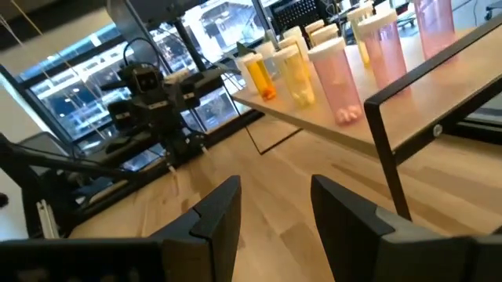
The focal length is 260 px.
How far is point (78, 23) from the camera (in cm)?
307.1
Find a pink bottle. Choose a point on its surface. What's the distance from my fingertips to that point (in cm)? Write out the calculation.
Where the fingertips would meet: at (280, 185), depth ≈ 10.9 cm
Pink bottle: at (326, 54), depth ≈ 19.0 cm
Ahead = object depth - fingertip depth = 19.0 - 10.9 = 8.1 cm
Right of the fingertips ≈ 4.2 cm
Down from the fingertips ≈ -8.4 cm
Straight-line distance = sqrt(ahead^2 + right^2 + down^2) = sqrt(8.1^2 + 4.2^2 + (-8.4)^2) = 12.4 cm
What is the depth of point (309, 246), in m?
0.298
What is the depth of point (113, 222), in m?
0.600
